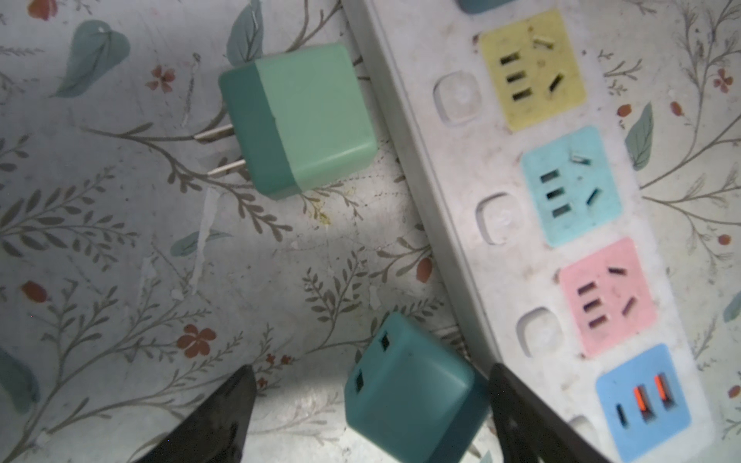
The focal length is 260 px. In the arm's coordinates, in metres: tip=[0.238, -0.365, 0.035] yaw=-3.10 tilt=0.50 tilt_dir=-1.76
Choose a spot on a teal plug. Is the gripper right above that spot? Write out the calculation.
Teal plug: at (409, 396)
Where the gripper would land: (368, 381)
Offset right in the picture ≈ 0.014 m
Offset up in the picture ≈ -0.005 m
Picture right, in the arm's axes = (cos(yaw), sin(yaw)) = (cos(-3.10), sin(-3.10)) = (-0.999, -0.042)
Picture up, in the arm's axes = (-sin(yaw), cos(yaw)) = (0.042, -0.999)
Move = offset right × picture right + offset up × picture up = 0.014 × (-0.999, -0.042) + (-0.005) × (0.042, -0.999) = (-0.014, 0.004) m
Goal = tip + move = (0.238, -0.365) + (-0.014, 0.004) = (0.224, -0.361) m
Distance to move = √((-0.014)² + 0.004²) = 0.015 m
Lined up (within 0.02 m)? 0.015 < 0.02, so yes
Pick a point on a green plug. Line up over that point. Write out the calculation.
Green plug: at (305, 120)
Where the gripper would land: (368, 381)
Offset right in the picture ≈ -0.022 m
Offset up in the picture ≈ 0.086 m
Picture right, in the arm's axes = (cos(yaw), sin(yaw)) = (cos(-3.10), sin(-3.10)) = (-0.999, -0.042)
Picture up, in the arm's axes = (-sin(yaw), cos(yaw)) = (0.042, -0.999)
Move = offset right × picture right + offset up × picture up = -0.022 × (-0.999, -0.042) + 0.086 × (0.042, -0.999) = (0.026, -0.085) m
Goal = tip + move = (0.238, -0.365) + (0.026, -0.085) = (0.264, -0.450) m
Distance to move = √(0.026² + (-0.085)²) = 0.089 m
Already lined up (within 0.02 m)? 0.089 ≥ 0.02, so no
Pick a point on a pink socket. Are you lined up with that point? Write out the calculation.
Pink socket: at (605, 296)
Where the gripper would land: (368, 381)
Offset right in the picture ≈ 0.089 m
Offset up in the picture ≈ 0.027 m
Picture right, in the arm's axes = (cos(yaw), sin(yaw)) = (cos(-3.10), sin(-3.10)) = (-0.999, -0.042)
Picture up, in the arm's axes = (-sin(yaw), cos(yaw)) = (0.042, -0.999)
Move = offset right × picture right + offset up × picture up = 0.089 × (-0.999, -0.042) + 0.027 × (0.042, -0.999) = (-0.088, -0.031) m
Goal = tip + move = (0.238, -0.365) + (-0.088, -0.031) = (0.150, -0.396) m
Distance to move = √((-0.088)² + (-0.031)²) = 0.093 m
Lined up (within 0.02 m)? 0.093 ≥ 0.02, so no
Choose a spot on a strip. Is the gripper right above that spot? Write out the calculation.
Strip: at (449, 160)
Where the gripper would land: (368, 381)
Offset right in the picture ≈ 0.027 m
Offset up in the picture ≈ 0.074 m
Picture right, in the arm's axes = (cos(yaw), sin(yaw)) = (cos(-3.10), sin(-3.10)) = (-0.999, -0.042)
Picture up, in the arm's axes = (-sin(yaw), cos(yaw)) = (0.042, -0.999)
Move = offset right × picture right + offset up × picture up = 0.027 × (-0.999, -0.042) + 0.074 × (0.042, -0.999) = (-0.024, -0.075) m
Goal = tip + move = (0.238, -0.365) + (-0.024, -0.075) = (0.214, -0.440) m
Distance to move = √((-0.024)² + (-0.075)²) = 0.079 m
Lined up (within 0.02 m)? 0.079 ≥ 0.02, so no
